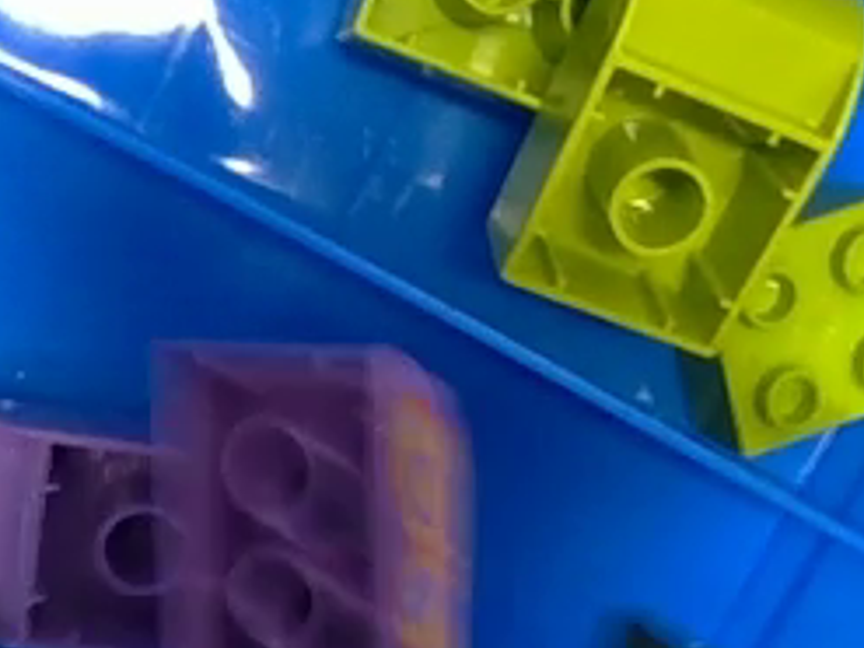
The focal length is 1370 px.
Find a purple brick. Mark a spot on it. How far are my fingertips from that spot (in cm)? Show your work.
Where the fingertips would meet: at (286, 627), depth ≈ 14.9 cm
Purple brick: at (47, 527), depth ≈ 18.8 cm
Forward = object depth - fingertip depth = 18.8 - 14.9 = 3.9 cm
Right of the fingertips ≈ -3.4 cm
Down from the fingertips ≈ -0.9 cm
Total distance = √(forward² + right² + down²) = √(3.9² + (-3.4)² + (-0.9)²) = 5.3 cm
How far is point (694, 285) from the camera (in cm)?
18.5
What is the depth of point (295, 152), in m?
0.205
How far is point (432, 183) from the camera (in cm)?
20.9
